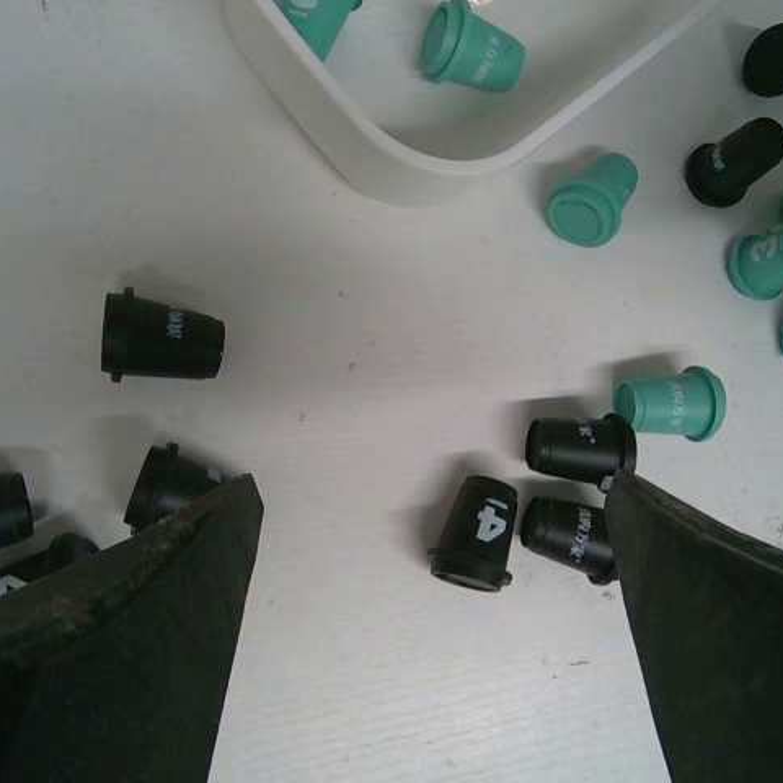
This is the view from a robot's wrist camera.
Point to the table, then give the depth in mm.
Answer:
[356, 327], 286 millimetres
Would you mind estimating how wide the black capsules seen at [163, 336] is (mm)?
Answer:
To fit around the black capsules seen at [163, 336], the fingers should spread 28 millimetres.
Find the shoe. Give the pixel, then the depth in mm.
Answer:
No shoe in view, so I can't say.
